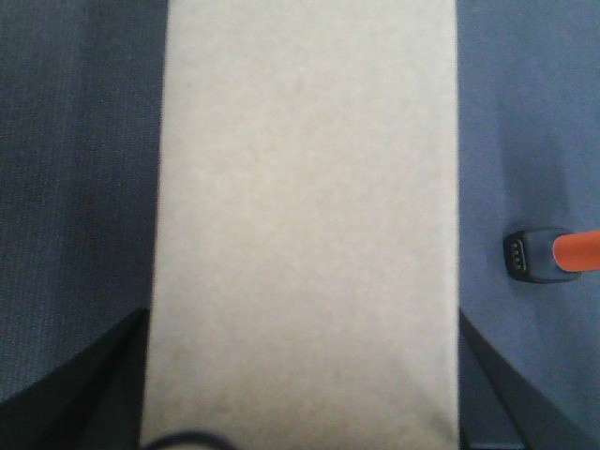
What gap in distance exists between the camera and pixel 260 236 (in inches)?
2.92

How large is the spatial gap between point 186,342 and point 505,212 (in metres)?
0.420

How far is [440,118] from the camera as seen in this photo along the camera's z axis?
77 mm

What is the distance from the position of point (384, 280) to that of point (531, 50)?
1.733ft

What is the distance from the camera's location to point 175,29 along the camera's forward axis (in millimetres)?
80

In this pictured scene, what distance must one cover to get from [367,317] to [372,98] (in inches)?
1.40

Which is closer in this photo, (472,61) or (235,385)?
(235,385)

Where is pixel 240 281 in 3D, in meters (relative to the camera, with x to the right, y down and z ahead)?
(-0.008, 0.012, 0.073)

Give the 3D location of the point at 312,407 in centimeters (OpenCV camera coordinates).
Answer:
(0.3, 3.0, 6.9)

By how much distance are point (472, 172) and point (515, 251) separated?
0.078m

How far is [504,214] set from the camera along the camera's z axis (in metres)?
0.432

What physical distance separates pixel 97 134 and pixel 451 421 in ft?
0.803

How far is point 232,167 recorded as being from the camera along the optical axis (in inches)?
2.98

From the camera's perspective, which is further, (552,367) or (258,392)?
(552,367)

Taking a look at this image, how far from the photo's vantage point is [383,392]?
7.0 centimetres

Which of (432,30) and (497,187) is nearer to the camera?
(432,30)

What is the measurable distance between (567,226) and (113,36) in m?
0.457

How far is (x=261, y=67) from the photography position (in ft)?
0.256

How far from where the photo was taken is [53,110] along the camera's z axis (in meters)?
0.252

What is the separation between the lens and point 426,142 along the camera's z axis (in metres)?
0.076

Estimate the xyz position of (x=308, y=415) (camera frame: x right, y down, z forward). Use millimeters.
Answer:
(2, 31, 69)
